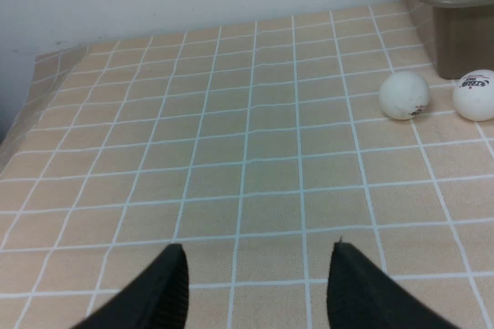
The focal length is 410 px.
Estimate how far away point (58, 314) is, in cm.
27.4
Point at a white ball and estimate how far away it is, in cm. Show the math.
Position in the image: (480, 92)
Edge pixels: (473, 71), (488, 119)
Apparent span = √((488 − 473)² + (119 − 71)²) = 50 px
True span ≈ 3.9 cm
Depth = focal length × true span / apparent span = 410 × 3.9 / 50 = 32.0 cm
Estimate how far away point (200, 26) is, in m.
0.575
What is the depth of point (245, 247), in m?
0.288
